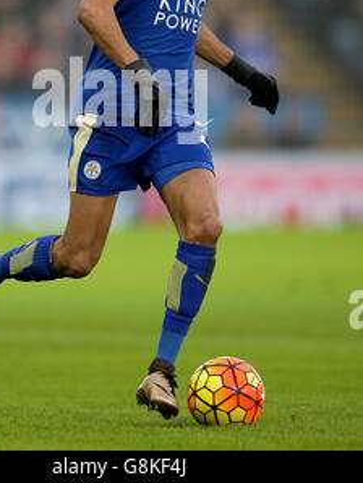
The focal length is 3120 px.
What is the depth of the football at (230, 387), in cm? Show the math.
Edge pixels: (186, 392), (265, 392)
Real span ≈ 32.0 cm
Span in pixels = 265 − 186 = 79 px
Distance = focal length × real span ÷ span in pixels = 3120 × 32.0 ÷ 79 = 1263.8 cm
